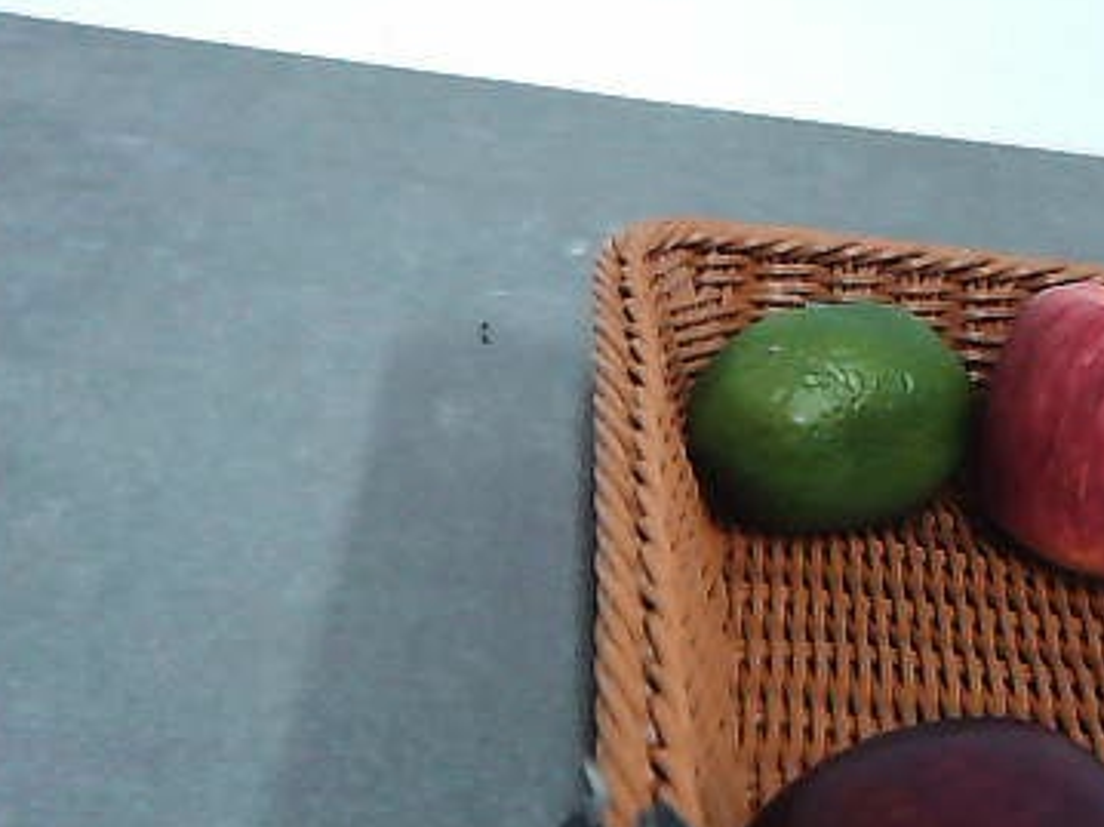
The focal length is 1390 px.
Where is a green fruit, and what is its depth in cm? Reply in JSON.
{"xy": [831, 410], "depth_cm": 33.4}
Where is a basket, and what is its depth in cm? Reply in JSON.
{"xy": [758, 653], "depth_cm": 32.0}
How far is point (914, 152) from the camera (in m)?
0.700
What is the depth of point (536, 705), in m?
0.314
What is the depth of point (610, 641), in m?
0.234
